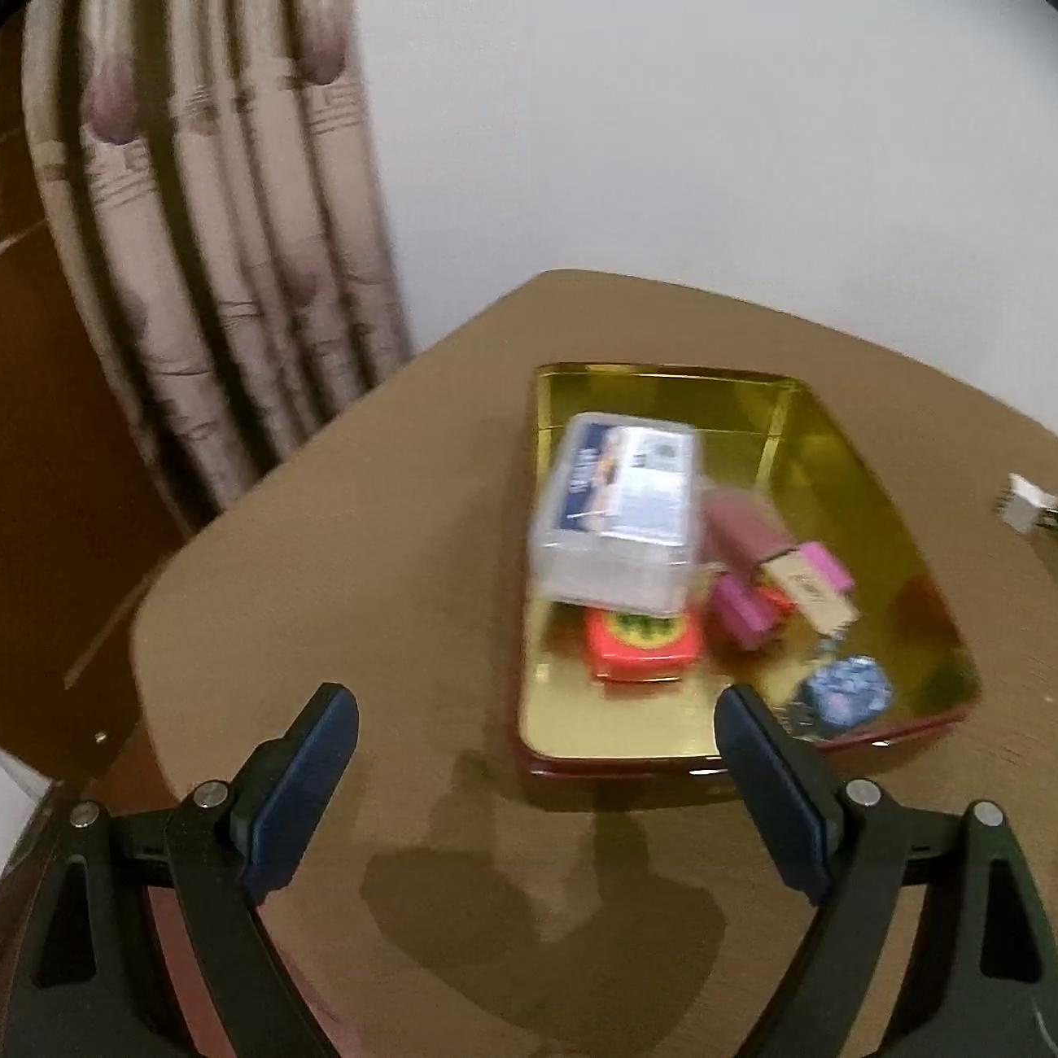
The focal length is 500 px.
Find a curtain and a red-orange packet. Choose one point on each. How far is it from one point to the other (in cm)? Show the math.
Curtain: pixel (213, 284), depth ≈ 47.7 cm
Red-orange packet: pixel (640, 652), depth ≈ 18.9 cm
Offset in the image plane ≈ 59.6 cm
Depth offset = 47.7 − 18.9 = 28.8 cm
Total distance = √(offset in the image plane² + depth offset²) = √(59.6² + 28.8²) = 66.2 cm
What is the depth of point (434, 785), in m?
0.176
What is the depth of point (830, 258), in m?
0.407
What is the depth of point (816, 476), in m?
0.266
